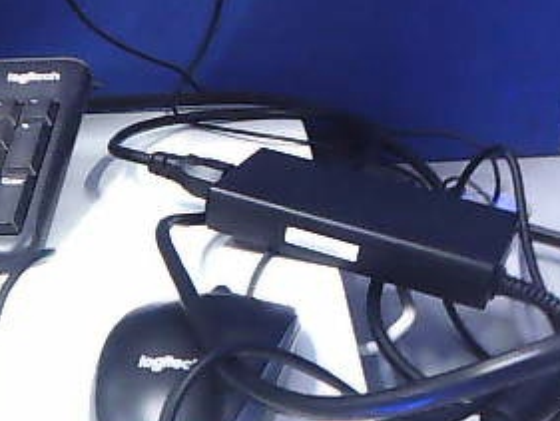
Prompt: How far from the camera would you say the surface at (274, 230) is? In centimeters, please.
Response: 40 cm

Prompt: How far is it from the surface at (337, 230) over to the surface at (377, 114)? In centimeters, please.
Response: 30 cm

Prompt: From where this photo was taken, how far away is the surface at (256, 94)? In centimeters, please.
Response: 64 cm

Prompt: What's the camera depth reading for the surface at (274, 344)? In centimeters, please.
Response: 28 cm

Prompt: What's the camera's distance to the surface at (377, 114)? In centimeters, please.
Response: 68 cm

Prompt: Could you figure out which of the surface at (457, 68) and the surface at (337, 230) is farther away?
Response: the surface at (457, 68)

